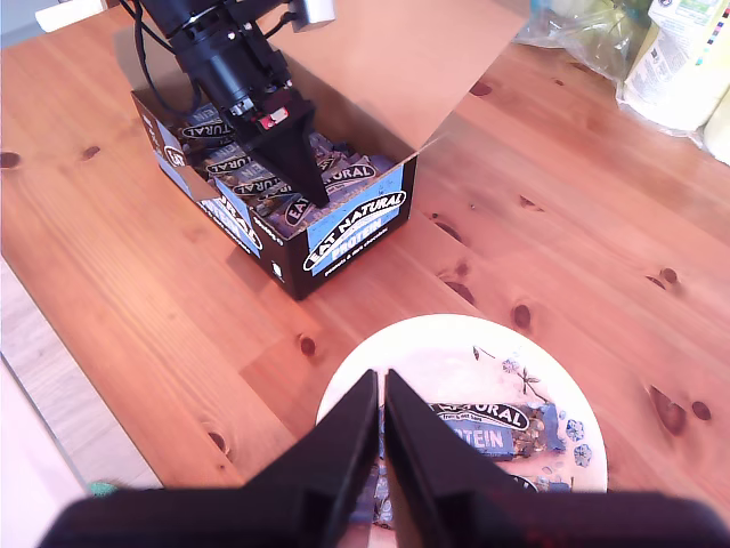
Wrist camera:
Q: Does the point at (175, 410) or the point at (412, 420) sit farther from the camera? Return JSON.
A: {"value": "point at (175, 410)"}
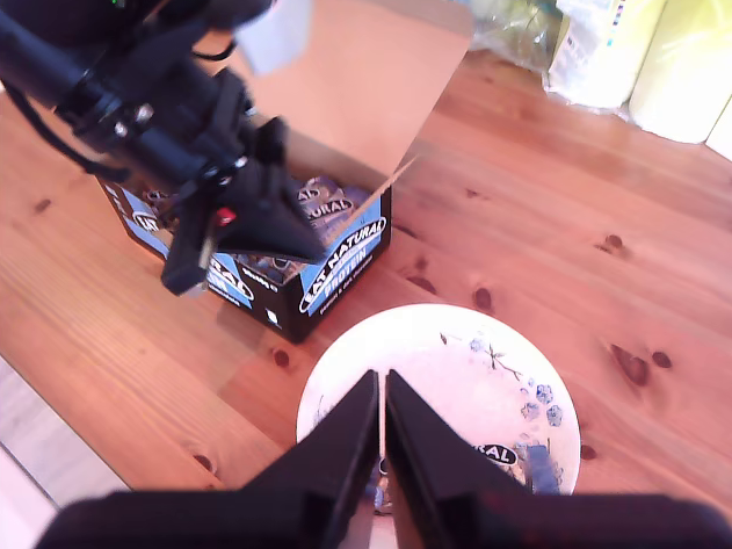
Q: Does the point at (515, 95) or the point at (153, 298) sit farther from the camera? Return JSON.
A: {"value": "point at (515, 95)"}
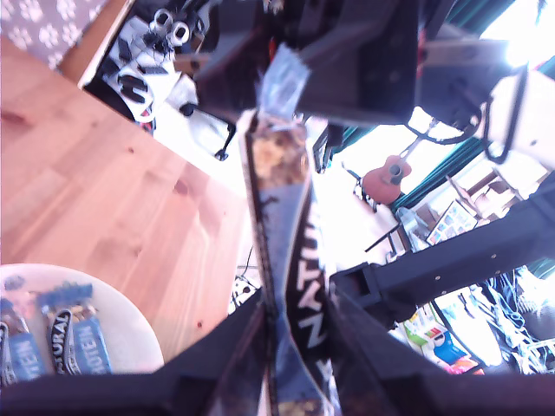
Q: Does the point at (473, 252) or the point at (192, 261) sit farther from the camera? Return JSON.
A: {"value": "point at (192, 261)"}
